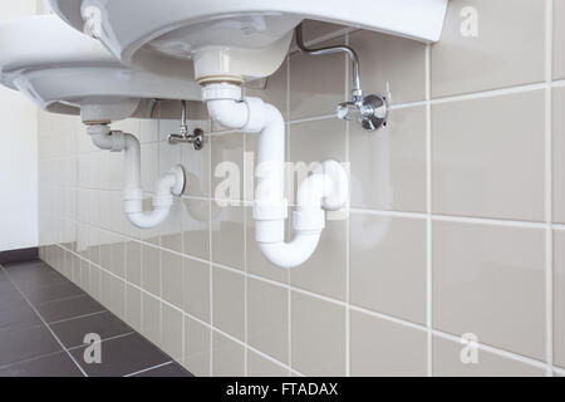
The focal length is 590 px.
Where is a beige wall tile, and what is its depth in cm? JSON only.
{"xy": [491, 284], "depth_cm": 72.6}
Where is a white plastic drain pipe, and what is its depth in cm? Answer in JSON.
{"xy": [274, 179], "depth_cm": 82.1}
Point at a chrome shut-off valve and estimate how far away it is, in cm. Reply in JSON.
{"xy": [359, 101], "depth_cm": 82.1}
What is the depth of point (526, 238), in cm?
69.4
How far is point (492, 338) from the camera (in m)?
0.731
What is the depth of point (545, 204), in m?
0.678
